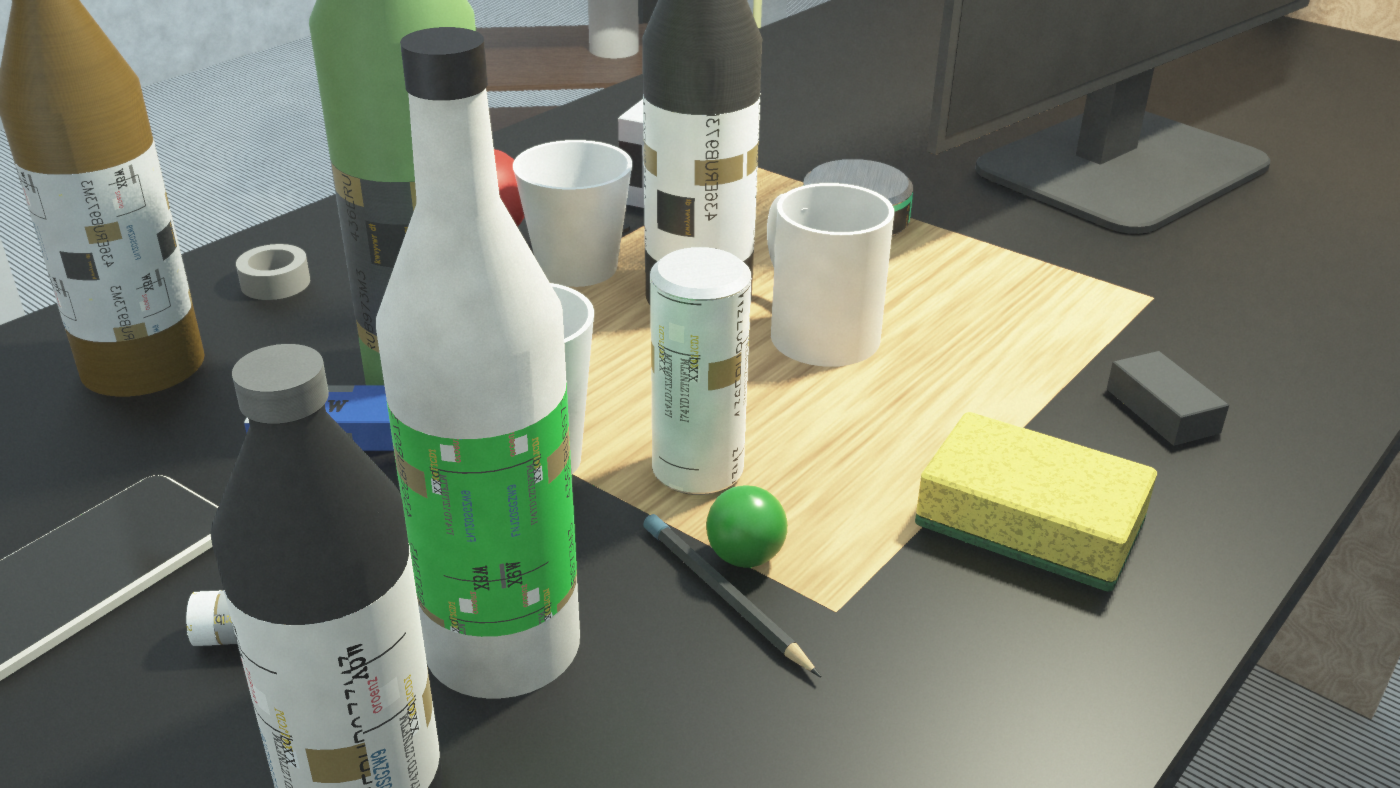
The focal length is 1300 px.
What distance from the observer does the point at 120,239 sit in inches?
29.78

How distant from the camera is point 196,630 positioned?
2.027 feet

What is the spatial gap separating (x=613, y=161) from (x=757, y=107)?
144 millimetres

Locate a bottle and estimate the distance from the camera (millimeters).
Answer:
[322,590], 457 millimeters

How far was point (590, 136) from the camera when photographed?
1.16m

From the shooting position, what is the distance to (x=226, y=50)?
3843 mm

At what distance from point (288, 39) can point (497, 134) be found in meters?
3.16

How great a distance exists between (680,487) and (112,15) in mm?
3401

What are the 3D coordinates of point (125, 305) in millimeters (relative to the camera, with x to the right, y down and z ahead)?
(-344, -53, 777)

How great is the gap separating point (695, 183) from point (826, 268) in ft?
0.34

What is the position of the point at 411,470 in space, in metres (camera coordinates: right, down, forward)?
(-0.121, 0.032, 0.544)

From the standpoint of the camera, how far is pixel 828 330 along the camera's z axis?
2.733 ft

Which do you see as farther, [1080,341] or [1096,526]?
[1080,341]

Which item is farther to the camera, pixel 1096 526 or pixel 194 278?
pixel 194 278

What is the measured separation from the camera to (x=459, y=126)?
1.557 ft

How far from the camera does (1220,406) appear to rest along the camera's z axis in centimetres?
77.7

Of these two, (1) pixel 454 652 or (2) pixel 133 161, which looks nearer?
(1) pixel 454 652

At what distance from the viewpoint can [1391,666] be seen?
5.669 ft
